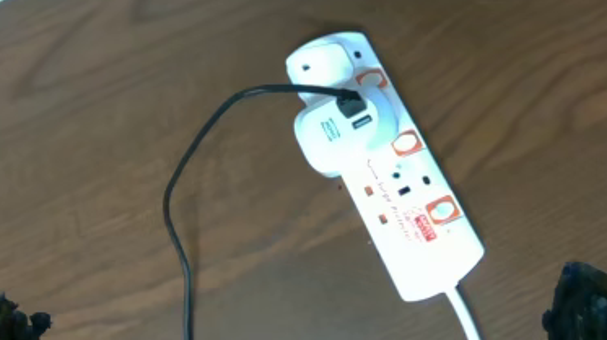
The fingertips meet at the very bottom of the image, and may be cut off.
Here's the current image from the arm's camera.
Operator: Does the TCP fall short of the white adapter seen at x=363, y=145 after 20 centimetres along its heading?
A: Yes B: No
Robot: A
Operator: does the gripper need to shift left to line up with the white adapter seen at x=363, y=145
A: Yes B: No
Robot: B
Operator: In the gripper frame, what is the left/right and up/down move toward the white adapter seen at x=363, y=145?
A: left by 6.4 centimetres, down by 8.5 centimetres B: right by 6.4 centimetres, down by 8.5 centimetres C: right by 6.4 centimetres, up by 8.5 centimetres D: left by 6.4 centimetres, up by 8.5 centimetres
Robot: B
